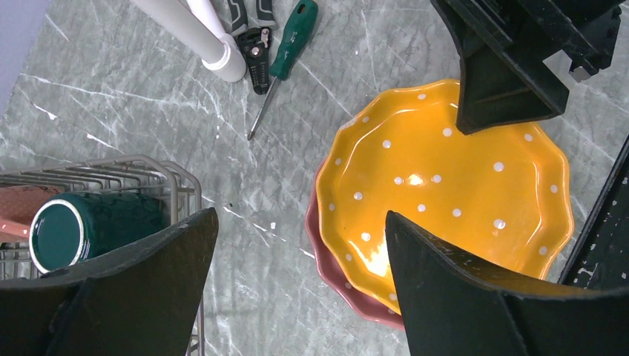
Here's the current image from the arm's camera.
**Question:** If the right half of the photo were blacked out, could you still see the top plate at pixel [477, 185]?
a: yes
b: no
**Answer:** b: no

**Question:** Moving sideways, through which edge could the top plate at pixel [477, 185] leave the frame after the shorter trip: right or left?
a: left
b: right
**Answer:** b: right

